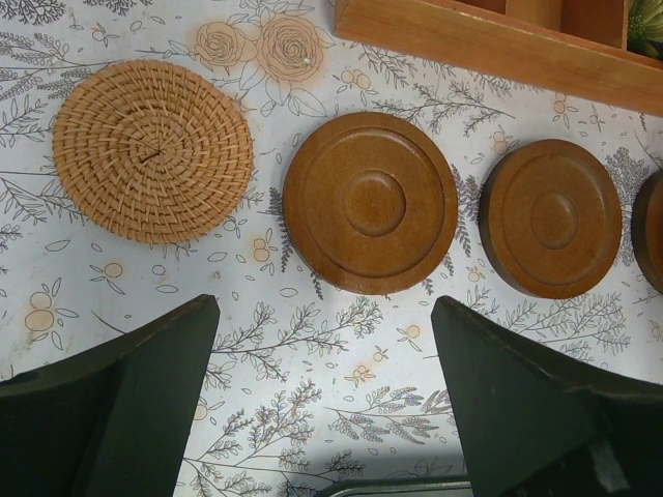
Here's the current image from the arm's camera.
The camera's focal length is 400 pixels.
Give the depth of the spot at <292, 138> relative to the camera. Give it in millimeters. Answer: 238 millimeters
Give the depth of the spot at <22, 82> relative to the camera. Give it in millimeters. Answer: 203 millimeters
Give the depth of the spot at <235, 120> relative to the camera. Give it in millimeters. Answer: 223 millimeters
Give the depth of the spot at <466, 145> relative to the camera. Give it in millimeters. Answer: 268 millimeters
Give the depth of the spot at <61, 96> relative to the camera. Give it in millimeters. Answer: 207 millimeters
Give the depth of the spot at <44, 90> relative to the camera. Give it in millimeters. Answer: 205 millimeters
